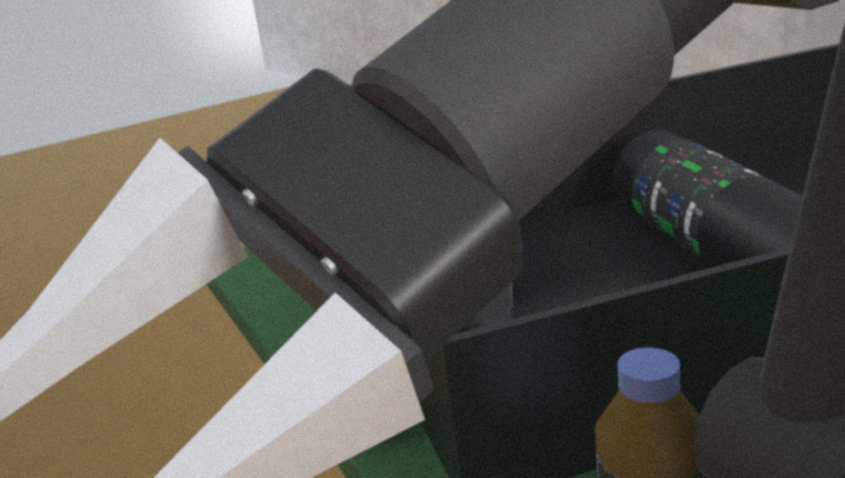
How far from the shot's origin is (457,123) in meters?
0.241

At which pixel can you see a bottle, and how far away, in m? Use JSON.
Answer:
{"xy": [648, 421], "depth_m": 0.464}

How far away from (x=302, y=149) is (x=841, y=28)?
286.2cm

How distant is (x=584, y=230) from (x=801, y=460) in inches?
21.50

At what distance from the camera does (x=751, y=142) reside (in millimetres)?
1021

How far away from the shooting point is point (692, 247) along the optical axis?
80.9cm

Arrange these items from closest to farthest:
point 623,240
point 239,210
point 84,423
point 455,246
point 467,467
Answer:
point 455,246 → point 239,210 → point 467,467 → point 623,240 → point 84,423

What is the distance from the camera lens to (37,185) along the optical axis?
13.397ft

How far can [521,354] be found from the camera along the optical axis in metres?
0.556

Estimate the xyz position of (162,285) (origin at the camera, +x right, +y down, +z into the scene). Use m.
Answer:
(-0.073, 0.013, 0.263)

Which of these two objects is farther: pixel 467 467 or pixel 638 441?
pixel 467 467

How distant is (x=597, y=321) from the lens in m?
0.563

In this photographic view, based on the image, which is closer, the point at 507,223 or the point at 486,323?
the point at 507,223

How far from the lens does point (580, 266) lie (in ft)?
2.839

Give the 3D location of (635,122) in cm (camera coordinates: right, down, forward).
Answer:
(22.0, -12.0, 97.2)

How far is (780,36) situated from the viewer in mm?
3185

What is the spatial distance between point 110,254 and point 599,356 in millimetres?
382

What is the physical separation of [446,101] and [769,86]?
851 millimetres
